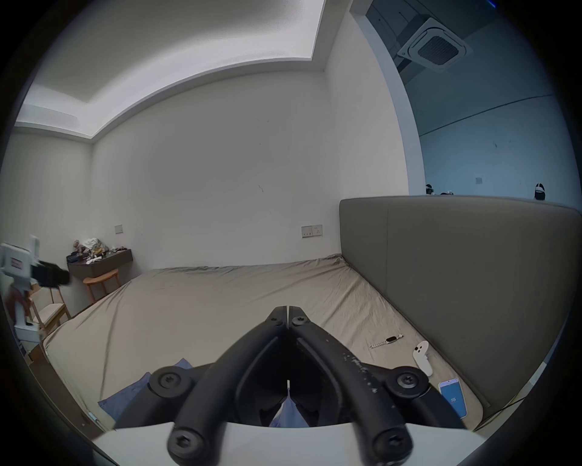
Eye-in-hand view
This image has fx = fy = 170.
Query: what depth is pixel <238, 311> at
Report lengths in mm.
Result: Pixel <238, 311> sits about 792 millimetres away.
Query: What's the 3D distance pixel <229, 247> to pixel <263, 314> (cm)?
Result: Roughly 84.2 centimetres in a straight line.
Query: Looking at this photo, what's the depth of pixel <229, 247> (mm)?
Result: Pixel <229, 247> sits about 1443 millimetres away.
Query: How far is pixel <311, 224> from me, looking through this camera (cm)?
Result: 144.2 centimetres, roughly.
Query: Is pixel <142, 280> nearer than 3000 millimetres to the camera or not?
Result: Yes.
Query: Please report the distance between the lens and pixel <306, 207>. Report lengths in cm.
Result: About 141.7 centimetres.
